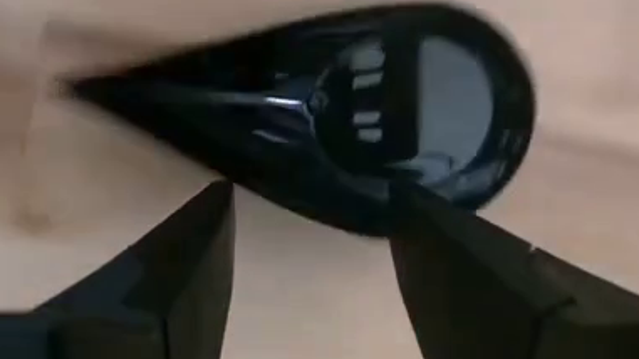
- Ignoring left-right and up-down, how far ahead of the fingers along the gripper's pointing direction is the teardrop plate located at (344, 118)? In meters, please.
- approximately 0.010 m
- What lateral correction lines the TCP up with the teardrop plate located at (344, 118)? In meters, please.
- right: 0.006 m
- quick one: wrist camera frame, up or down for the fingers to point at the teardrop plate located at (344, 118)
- up
